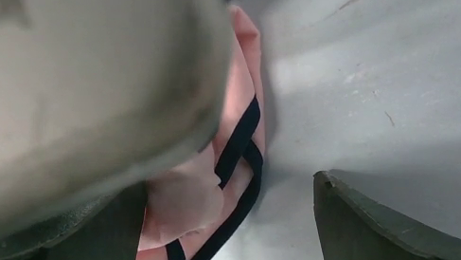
* **fingertip-to-pink cloth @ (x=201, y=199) lateral offset:** Left: 0.011 metres
